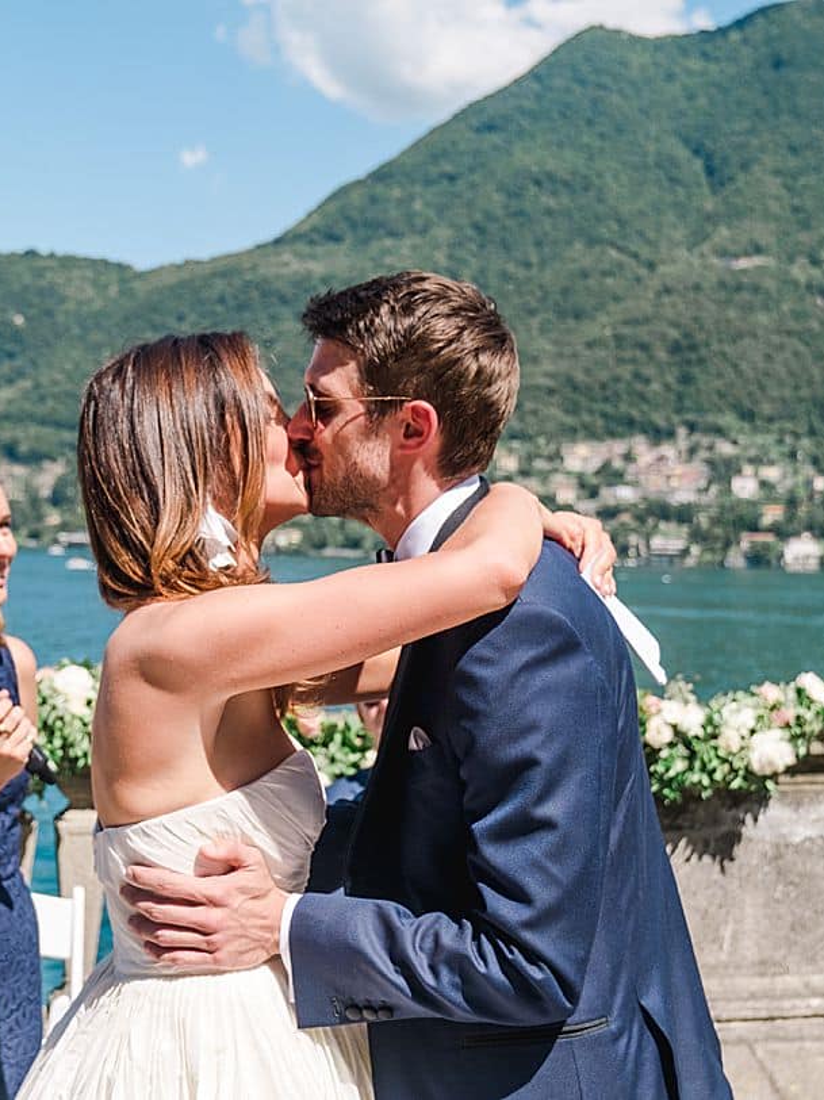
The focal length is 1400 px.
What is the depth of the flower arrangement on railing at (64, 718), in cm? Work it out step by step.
Edge pixels: (72, 660), (64, 793)
Actual size ≈ 38.3 cm
Size in the image = √((72 − 64)² + (793 − 660)²) = 133 px
Depth = focal length × actual size ÷ size in the image = 1400 × 38.3 ÷ 133 = 403.2 cm
